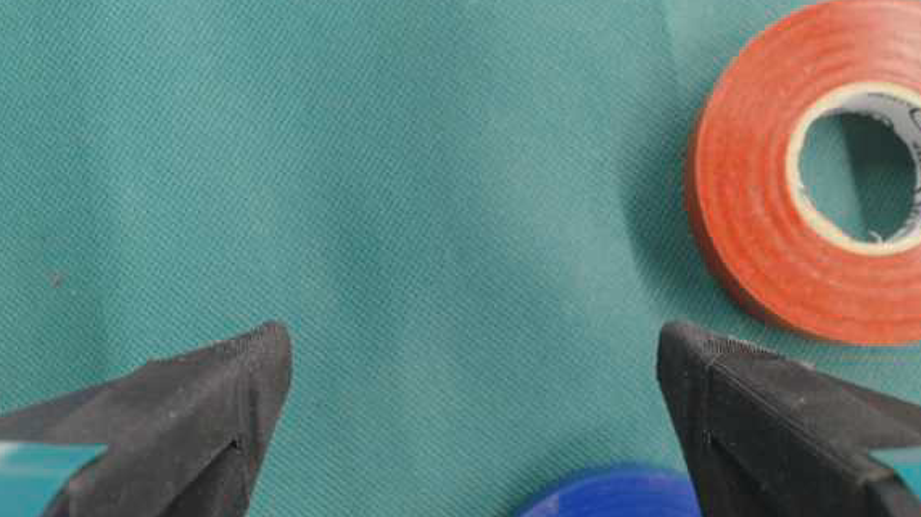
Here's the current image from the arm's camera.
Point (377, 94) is 0 mm above the table.
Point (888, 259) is 18 mm above the table.
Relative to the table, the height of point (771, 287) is 17 mm.
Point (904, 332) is 17 mm above the table.
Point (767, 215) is 18 mm above the table.
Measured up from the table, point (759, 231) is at 17 mm.
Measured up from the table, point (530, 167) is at 0 mm.
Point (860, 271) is 18 mm above the table.
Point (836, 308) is 17 mm above the table.
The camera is 234 mm above the table.
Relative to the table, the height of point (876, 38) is 19 mm.
